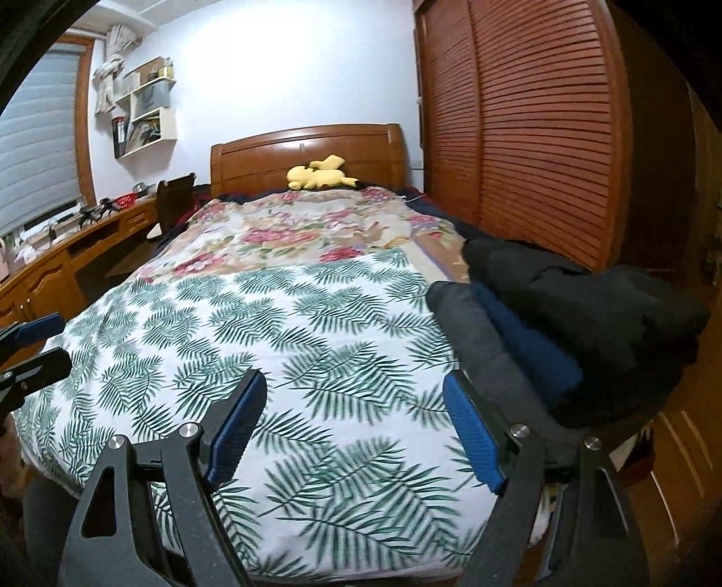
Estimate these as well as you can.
Tell me the depth offset from the point at column 210, row 289 to the point at column 318, row 124. Answer in cm. Digits only. 100.6
What's the depth of the point at column 356, row 106 in this frame in cm? Digits only. 160.8
Could you work out the distance between the point at column 175, row 241 and the point at column 210, row 289 in cm? Digits only. 74.9
between the point at column 471, row 528 and the point at column 234, row 418 which is further from camera point at column 471, row 528
hey which is further back, the point at column 175, row 241 or the point at column 553, row 311 point at column 175, row 241
The point at column 234, row 418 and the point at column 553, row 311: distance in cm? Digits only. 28.3
